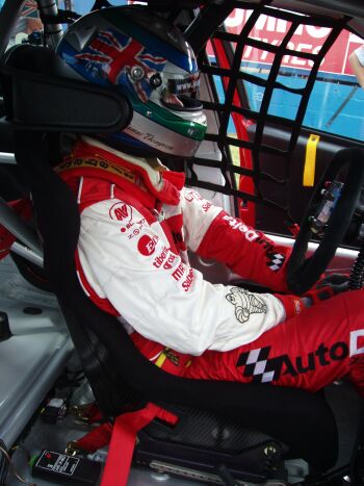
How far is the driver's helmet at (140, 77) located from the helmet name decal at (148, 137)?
~0.4 ft
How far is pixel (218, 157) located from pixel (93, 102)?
~2.5 ft
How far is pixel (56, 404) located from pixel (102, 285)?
~1.6 ft
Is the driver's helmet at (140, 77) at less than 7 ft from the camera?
Yes
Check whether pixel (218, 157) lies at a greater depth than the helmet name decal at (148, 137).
Yes
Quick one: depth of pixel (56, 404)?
~5.8 ft
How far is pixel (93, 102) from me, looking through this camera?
~4.6 ft
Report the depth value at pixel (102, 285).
~4.6 ft
